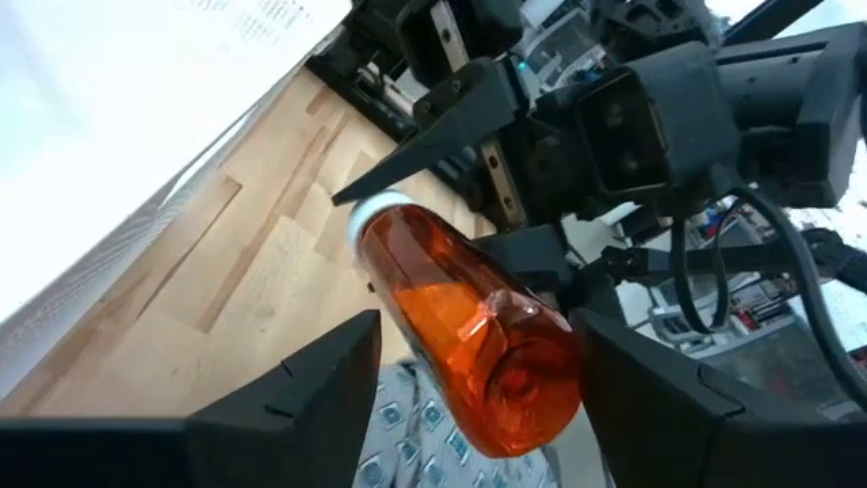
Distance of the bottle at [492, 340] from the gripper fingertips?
Approx. 1.9 centimeters

